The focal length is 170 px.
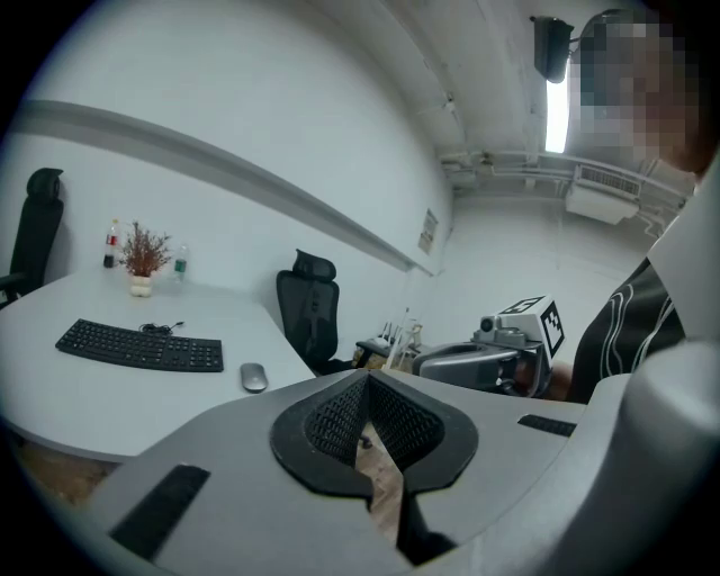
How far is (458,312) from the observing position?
234.3 centimetres

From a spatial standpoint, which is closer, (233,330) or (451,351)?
(451,351)

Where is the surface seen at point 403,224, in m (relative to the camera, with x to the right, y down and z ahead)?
(0.420, -0.673, 1.705)

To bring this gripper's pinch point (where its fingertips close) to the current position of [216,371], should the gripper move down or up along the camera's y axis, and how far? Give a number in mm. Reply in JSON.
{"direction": "down", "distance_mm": 144}

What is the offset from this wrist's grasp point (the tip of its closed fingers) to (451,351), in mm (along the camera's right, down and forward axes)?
(108, 30, 91)

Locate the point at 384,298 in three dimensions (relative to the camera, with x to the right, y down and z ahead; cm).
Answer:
(25.4, 13.0, 206.5)

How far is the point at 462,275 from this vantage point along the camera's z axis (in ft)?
7.833

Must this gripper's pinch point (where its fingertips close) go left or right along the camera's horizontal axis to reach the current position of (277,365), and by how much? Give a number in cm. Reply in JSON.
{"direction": "left", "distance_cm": 25.6}

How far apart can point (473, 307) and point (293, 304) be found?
237.5 cm

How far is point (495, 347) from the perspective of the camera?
167 mm

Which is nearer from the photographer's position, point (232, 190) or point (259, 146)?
point (259, 146)

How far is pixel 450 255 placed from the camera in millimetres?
2577

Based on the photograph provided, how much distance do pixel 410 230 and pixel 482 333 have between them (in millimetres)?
1797

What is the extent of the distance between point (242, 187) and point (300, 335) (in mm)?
959

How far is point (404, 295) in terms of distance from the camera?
2318 millimetres

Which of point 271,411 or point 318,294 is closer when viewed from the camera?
point 271,411

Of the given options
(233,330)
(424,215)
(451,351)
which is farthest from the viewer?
(424,215)

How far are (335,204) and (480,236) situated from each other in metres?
2.320

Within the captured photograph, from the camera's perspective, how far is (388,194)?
1.441m

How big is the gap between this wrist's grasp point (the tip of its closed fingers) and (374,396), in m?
0.020

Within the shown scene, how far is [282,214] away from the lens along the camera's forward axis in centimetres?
102.7

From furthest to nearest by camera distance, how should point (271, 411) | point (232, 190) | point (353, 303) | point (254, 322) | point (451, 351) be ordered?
point (353, 303) > point (232, 190) > point (254, 322) > point (451, 351) > point (271, 411)

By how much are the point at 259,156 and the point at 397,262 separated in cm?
174.3

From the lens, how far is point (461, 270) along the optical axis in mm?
2411

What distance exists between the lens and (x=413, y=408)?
0.070 meters

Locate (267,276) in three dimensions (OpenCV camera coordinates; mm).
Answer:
(-655, -81, 1065)

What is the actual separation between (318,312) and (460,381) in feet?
3.303
